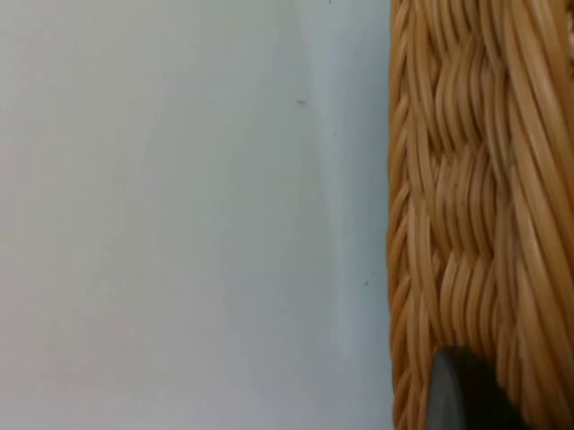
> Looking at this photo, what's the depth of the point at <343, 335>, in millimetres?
330
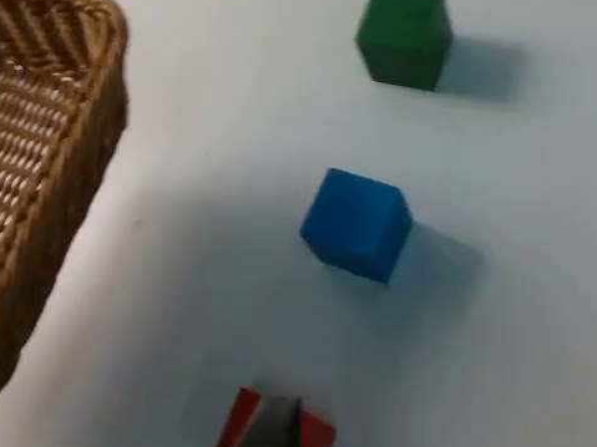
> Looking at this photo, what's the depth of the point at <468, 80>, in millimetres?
548
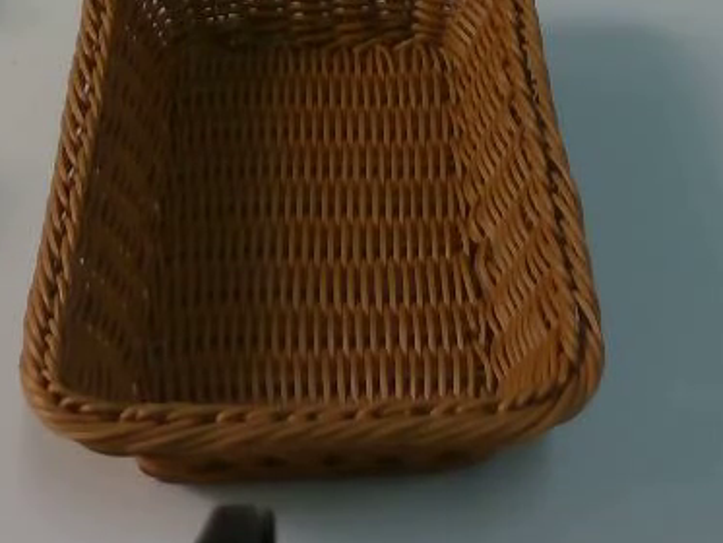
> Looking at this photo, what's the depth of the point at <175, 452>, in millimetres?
395
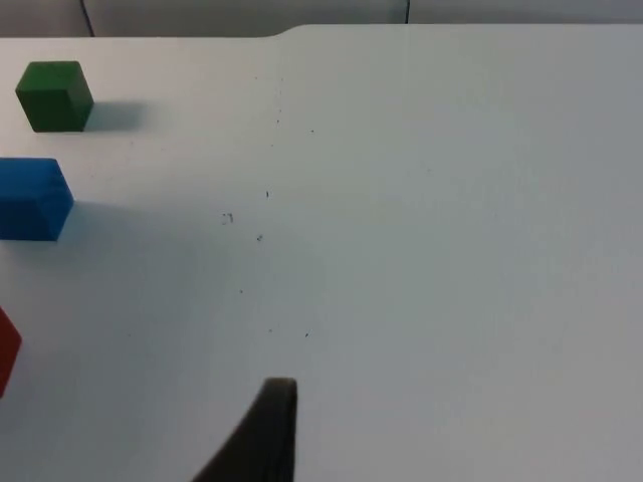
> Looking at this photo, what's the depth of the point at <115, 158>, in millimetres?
600
